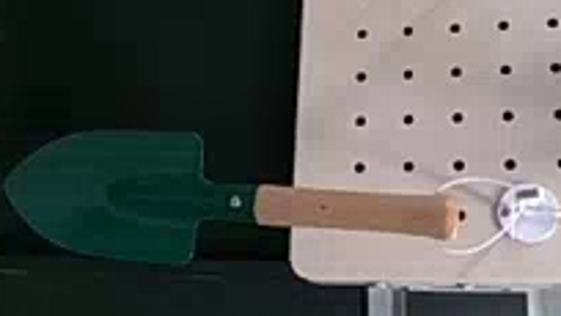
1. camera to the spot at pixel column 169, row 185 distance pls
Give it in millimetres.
The depth is 284 mm.
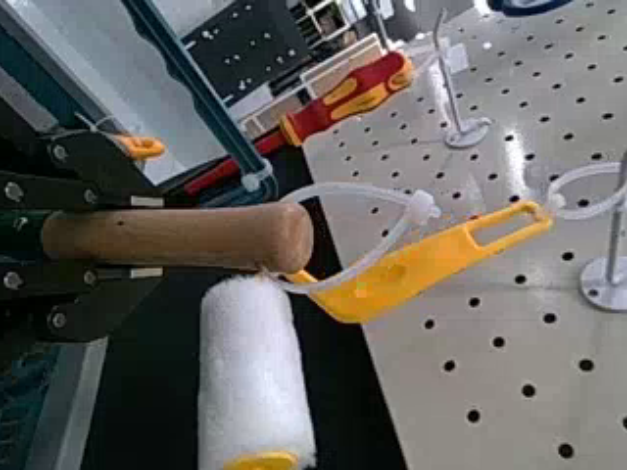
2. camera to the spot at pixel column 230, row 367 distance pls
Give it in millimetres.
The depth is 165 mm.
